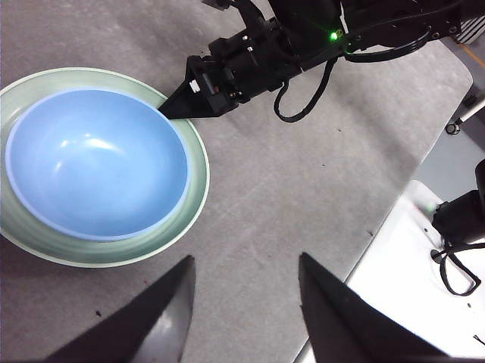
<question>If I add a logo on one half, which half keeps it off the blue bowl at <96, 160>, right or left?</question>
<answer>right</answer>
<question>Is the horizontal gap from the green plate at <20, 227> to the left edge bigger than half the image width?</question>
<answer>no</answer>
